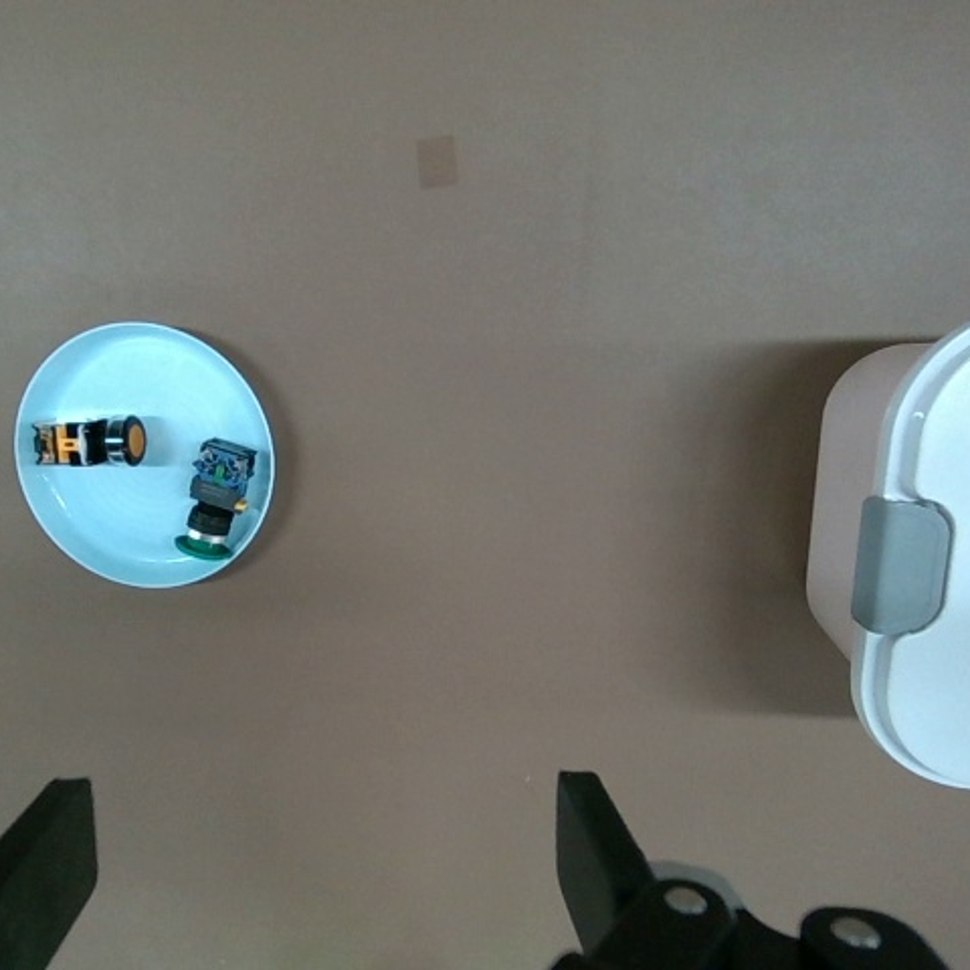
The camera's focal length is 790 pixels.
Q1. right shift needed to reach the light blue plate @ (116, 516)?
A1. no

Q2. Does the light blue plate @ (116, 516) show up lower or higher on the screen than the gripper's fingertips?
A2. higher

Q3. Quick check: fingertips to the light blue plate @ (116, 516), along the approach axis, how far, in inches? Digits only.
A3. 15.8

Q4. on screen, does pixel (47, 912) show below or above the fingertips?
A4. below

